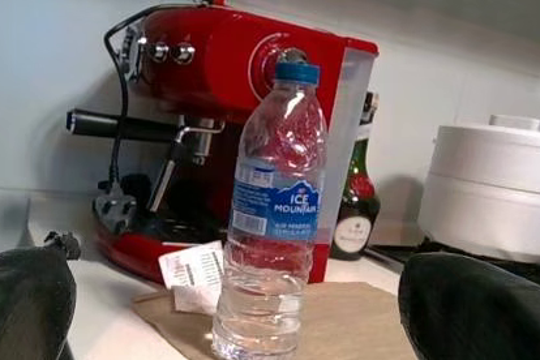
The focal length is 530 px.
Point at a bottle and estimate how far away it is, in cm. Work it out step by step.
Location: (279, 170)
Endpoints: (231, 210), (316, 222)
Size in the image = sqrt((316 - 231)**2 + (222 - 210)**2) = 86 px
Real size ~ 5.9 cm
Distance from the camera = focal length * real size / size in the image = 530 * 5.9 / 86 = 36.4 cm
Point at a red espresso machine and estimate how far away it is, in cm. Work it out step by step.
Location: (205, 56)
Endpoints: (183, 247), (240, 10)
Size in the image = sqrt((240 - 183)**2 + (247 - 10)**2) = 244 px
Real size ~ 24.0 cm
Distance from the camera = focal length * real size / size in the image = 530 * 24.0 / 244 = 52.1 cm
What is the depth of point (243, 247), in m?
0.366
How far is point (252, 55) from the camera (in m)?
0.511
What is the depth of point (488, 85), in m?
0.961
